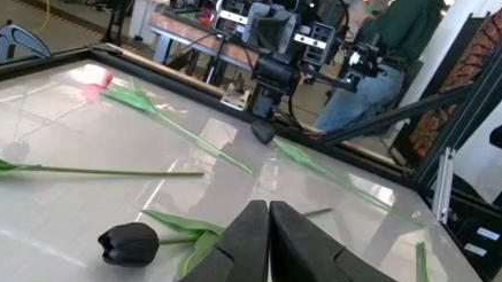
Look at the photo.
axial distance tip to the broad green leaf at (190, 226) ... 22 centimeters.
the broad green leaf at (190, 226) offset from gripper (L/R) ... 6 centimeters left.
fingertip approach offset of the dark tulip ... 15 centimeters.
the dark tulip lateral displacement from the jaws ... 9 centimeters left.
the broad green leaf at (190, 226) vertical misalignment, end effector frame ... 14 centimeters down.
